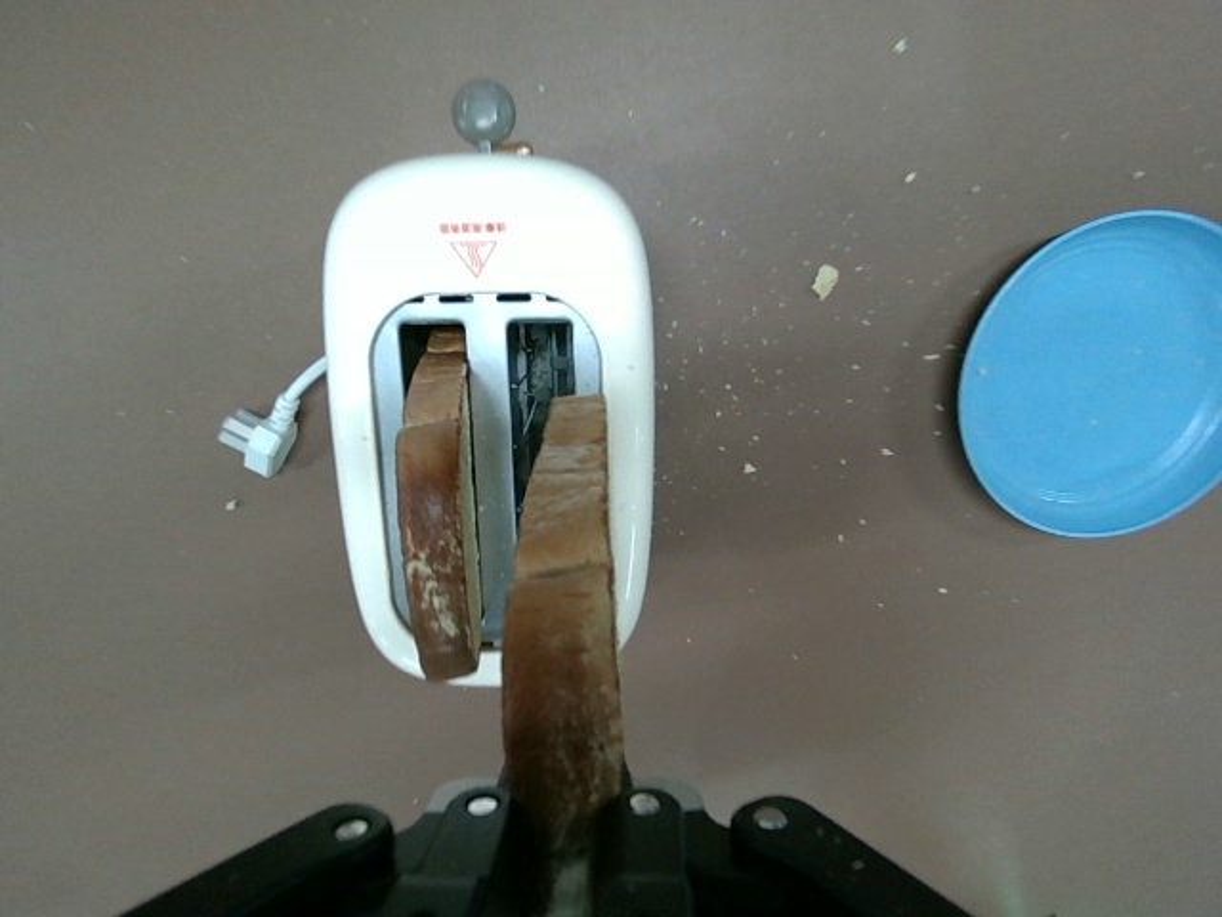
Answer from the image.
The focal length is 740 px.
[request] What would you say the width of the brown toasted bread slice is?
[reply] My estimate is 0.018 m.
[request] Which is at a greater distance from the camera, the white toaster or the blue plate?
[reply] The blue plate.
[request] How far back from the lens is the brown toasted bread slice?
[reply] Its depth is about 0.124 m.
